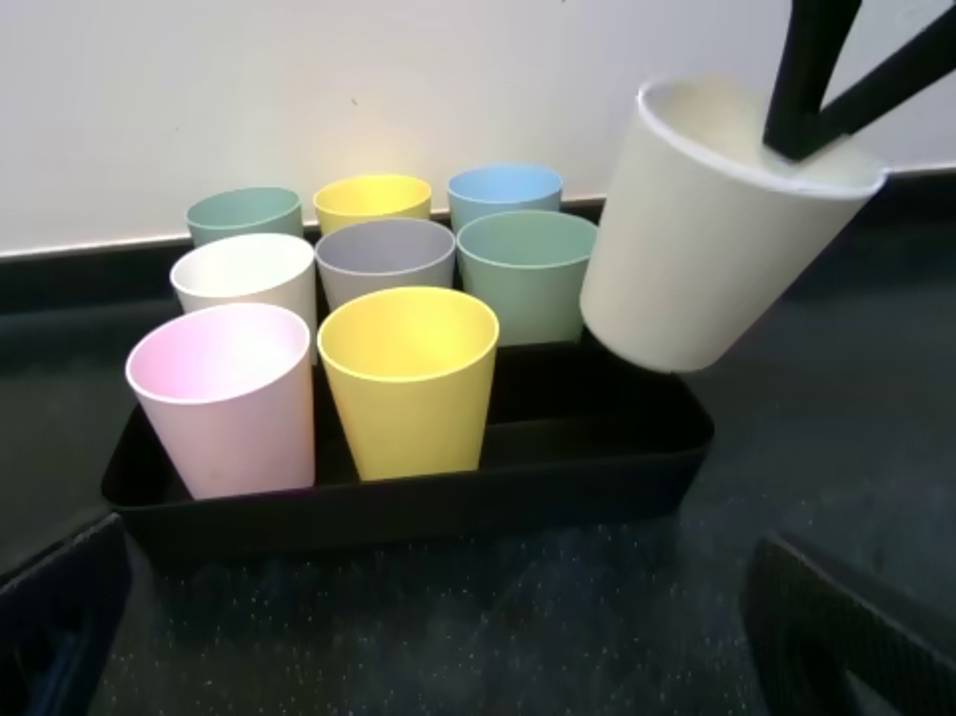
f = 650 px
(1) If a divider were set up midway between the white cup seen at <715, 220> and the green cup seen at <525, 270>, which compartment would the green cup seen at <525, 270> end up in, from the camera's view: left or right?
Solution: left
(2) From the camera's view, to catch the white cup seen at <715, 220> before it topples sideways into the yellow cup seen at <406, 379>, put the support on its left or right side?
Solution: left
(3) Cutting the photo along a vertical line between the yellow cup seen at <406, 379> and the pink cup seen at <226, 399>, which half, left or right, would the yellow cup seen at <406, 379> end up in?
Solution: right
(4) After a 90-degree counterclockwise rotation of the image, is the green cup seen at <525, 270> positioned above or below the pink cup seen at <226, 399>?
Solution: above
